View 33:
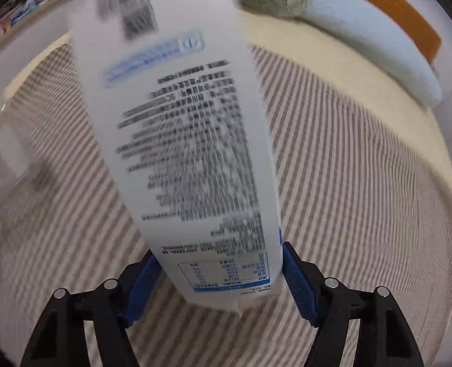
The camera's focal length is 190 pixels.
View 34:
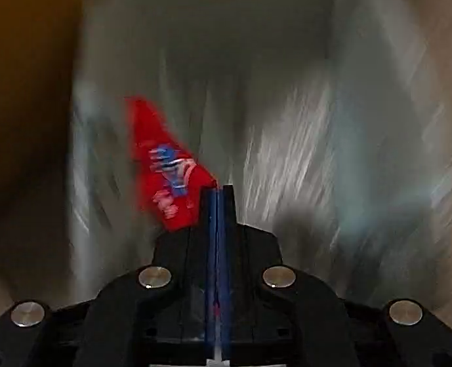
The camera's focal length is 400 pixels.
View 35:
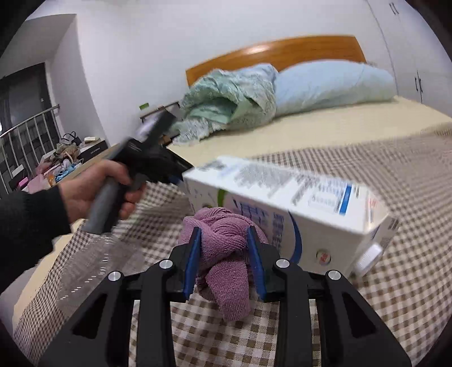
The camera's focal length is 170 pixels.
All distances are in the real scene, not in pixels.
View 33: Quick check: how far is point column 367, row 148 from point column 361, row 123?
The actual distance between point column 367, row 148 and point column 361, row 123 is close to 6.2cm.
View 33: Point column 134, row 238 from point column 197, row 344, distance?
Measured in 3D, the distance from point column 134, row 238 to point column 197, row 344 is 10.9cm.
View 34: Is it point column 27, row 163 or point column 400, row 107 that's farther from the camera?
Of point column 27, row 163 and point column 400, row 107, the camera is farther from point column 27, row 163.
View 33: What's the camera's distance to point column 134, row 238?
Point column 134, row 238 is at a depth of 14.6cm.
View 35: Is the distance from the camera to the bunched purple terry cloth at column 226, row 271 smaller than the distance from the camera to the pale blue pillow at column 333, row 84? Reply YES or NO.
YES.
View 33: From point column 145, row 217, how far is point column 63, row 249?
distance from point column 145, row 217 to point column 63, row 249 is roughly 12.5cm
